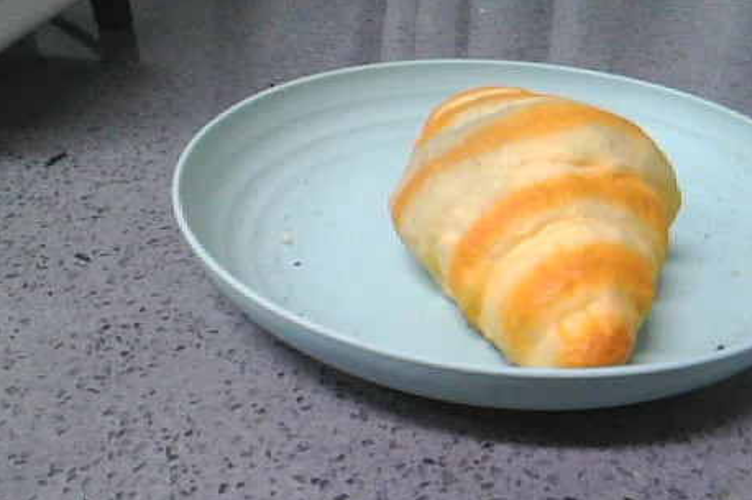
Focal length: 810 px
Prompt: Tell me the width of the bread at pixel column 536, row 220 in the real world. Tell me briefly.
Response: The bread at pixel column 536, row 220 measures 7.7 centimetres across.

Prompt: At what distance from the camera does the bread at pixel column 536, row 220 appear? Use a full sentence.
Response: The range from the camera to the bread at pixel column 536, row 220 is 20.2 centimetres.

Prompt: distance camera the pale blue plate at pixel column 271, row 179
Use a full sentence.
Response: The pale blue plate at pixel column 271, row 179 lies at roughly 27.2 centimetres from the camera.

